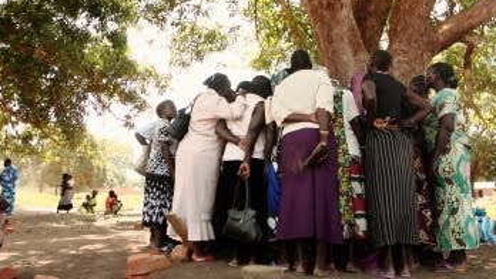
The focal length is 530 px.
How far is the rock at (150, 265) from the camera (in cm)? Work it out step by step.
Endpoints: (125, 264), (171, 262)
Actual span ≈ 38.7 cm
Apparent span = √((171 − 125)² + (264 − 262)²) = 46 px
Distance = focal length × actual span / apparent span = 530 × 38.7 / 46 = 445.9 cm
